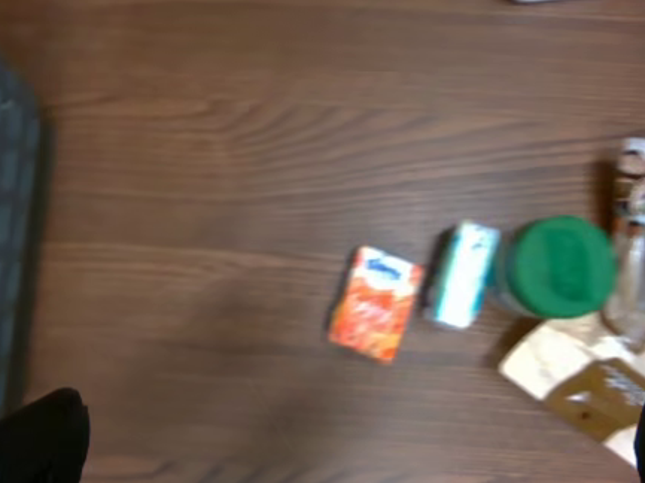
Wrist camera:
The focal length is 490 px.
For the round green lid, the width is 7 centimeters.
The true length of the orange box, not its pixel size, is 7 centimeters.
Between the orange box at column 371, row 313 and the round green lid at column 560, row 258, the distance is 13 centimeters.
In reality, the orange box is 5 centimeters wide.
